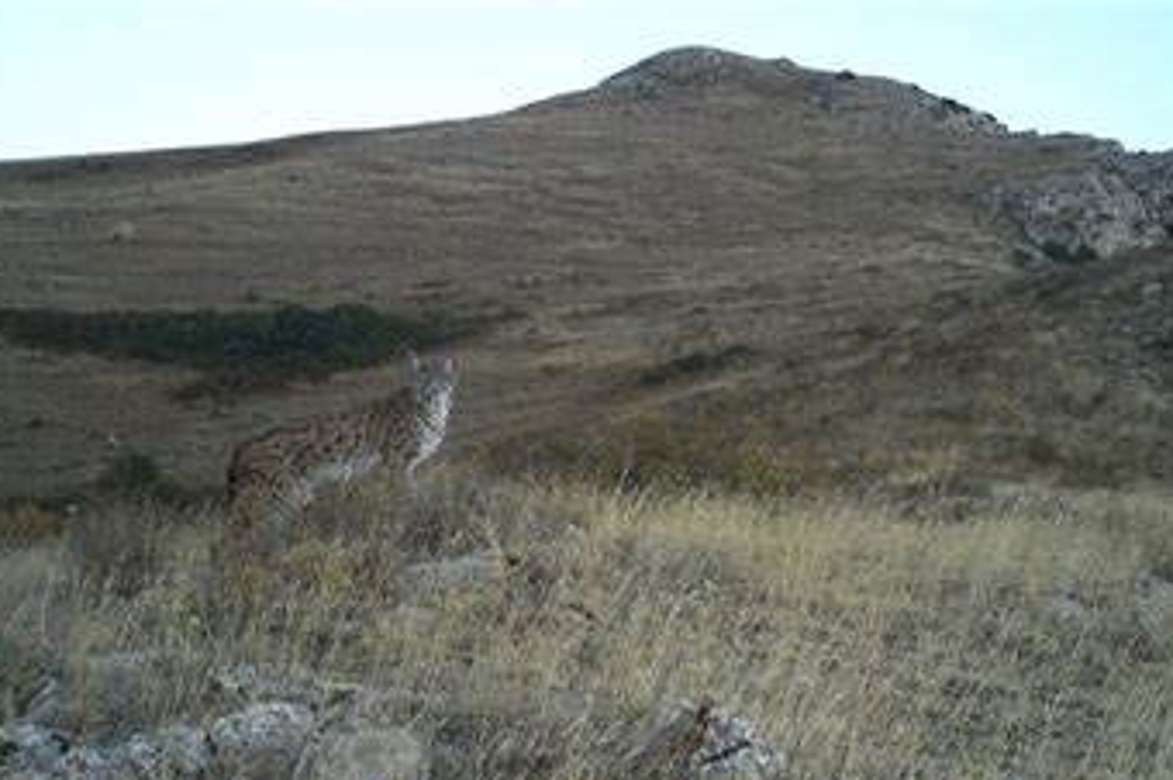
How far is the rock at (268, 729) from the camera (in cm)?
593.0
